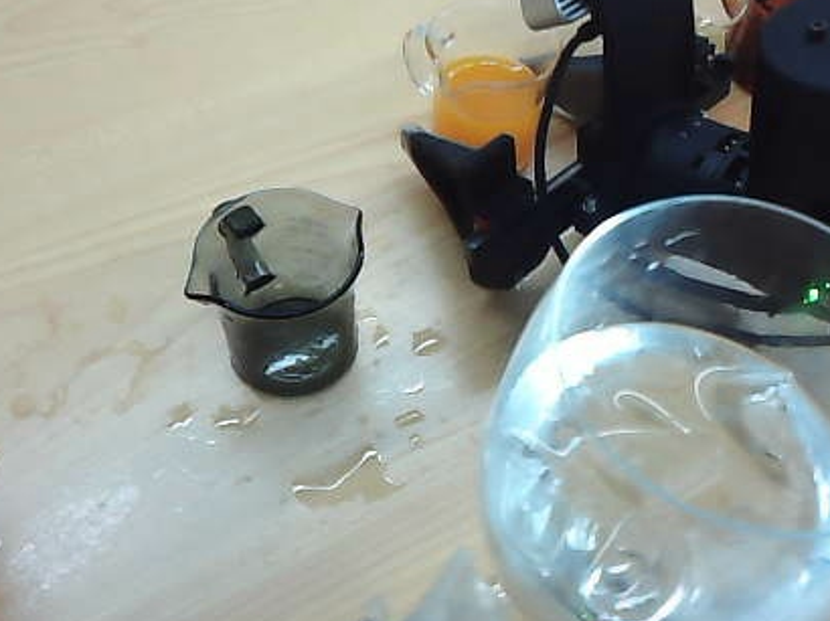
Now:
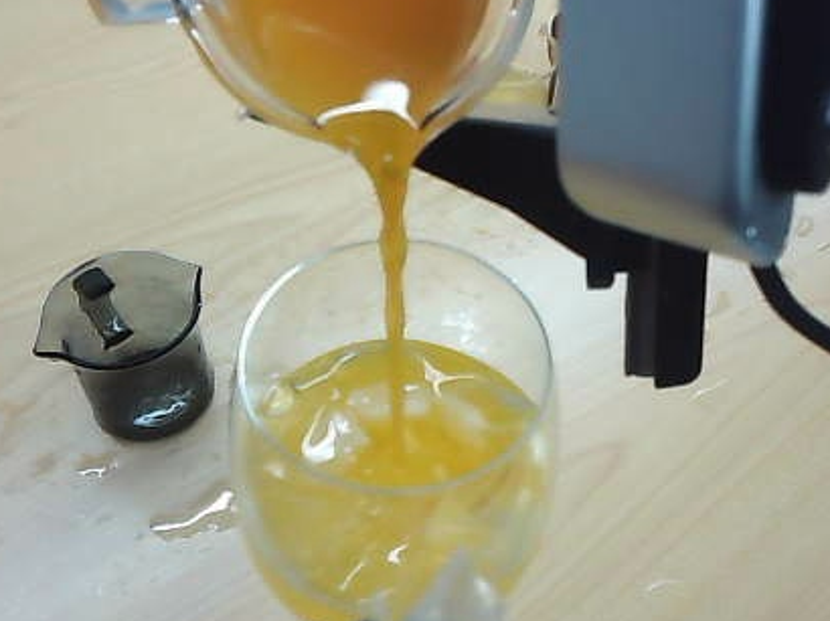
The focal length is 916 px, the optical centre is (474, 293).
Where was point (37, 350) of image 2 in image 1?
[188, 292]
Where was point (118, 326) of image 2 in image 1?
[261, 270]
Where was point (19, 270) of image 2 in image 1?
[150, 200]
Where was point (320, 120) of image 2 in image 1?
moved
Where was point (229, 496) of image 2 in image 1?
[377, 463]
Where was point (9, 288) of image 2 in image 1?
[139, 219]
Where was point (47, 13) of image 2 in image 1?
out of view
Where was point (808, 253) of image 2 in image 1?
out of view
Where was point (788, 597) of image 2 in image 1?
out of view
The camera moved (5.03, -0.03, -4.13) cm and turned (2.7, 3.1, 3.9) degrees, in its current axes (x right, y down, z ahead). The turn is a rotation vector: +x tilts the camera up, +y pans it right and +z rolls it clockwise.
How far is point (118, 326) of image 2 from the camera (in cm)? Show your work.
Match in image 1: (261, 270)
Lens distortion: small
Corrected for the turn = (261, 270) rotated by (-2.7, -3.1, -3.9) degrees = (208, 330)
Shift in x = 208 − 118 = 90 px
Pixels from centre = 208 − 474 = -266 px
Depth = (focal length × move right − pixels from centre × move ahead) / shift = (916 × 5.03 − (-266) × (-4.13)) / 90 = (4607.48 − 1098.58) / 90 = 3508.9 / 90 = 39.0 cm
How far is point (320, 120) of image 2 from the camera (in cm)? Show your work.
Match in image 1: it moved, so can't triangulate
Estimated depth ≈ 16.7 cm
